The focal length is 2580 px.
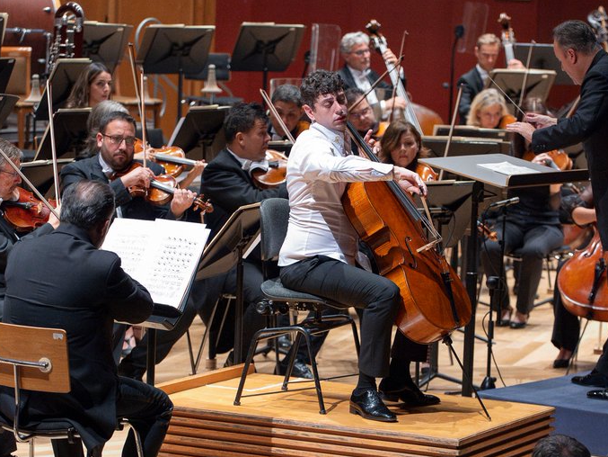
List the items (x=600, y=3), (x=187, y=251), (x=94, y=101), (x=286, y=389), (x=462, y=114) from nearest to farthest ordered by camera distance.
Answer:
(x=187, y=251), (x=286, y=389), (x=94, y=101), (x=462, y=114), (x=600, y=3)

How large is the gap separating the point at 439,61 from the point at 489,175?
48.0 feet

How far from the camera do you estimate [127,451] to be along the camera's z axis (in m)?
7.79

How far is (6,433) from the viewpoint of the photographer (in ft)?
28.0

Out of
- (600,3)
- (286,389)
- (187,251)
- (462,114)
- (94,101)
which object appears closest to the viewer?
(187,251)

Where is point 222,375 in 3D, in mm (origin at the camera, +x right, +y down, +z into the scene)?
(-322, 578, 10188)

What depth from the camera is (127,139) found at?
10572 mm

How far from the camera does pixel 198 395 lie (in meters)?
9.64

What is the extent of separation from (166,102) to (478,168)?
12655 mm

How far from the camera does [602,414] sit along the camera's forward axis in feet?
31.2

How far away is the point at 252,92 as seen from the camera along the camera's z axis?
76.2ft

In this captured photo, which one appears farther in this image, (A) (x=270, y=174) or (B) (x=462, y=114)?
(B) (x=462, y=114)

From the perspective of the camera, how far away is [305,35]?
23.2m

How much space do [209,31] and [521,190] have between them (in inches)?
126

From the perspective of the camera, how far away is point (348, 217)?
8.98 m

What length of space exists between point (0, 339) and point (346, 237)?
2.15 metres

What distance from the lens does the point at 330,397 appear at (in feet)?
31.7

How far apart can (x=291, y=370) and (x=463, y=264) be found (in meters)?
2.84

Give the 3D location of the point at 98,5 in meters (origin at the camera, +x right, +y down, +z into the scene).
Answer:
(-1.68, -1.82, 21.28)

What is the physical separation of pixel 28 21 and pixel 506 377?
8276 millimetres

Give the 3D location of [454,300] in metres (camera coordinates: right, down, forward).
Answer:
(0.52, 0.25, 8.95)

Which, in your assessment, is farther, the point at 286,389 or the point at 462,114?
the point at 462,114

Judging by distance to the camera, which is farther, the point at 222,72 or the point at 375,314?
the point at 222,72
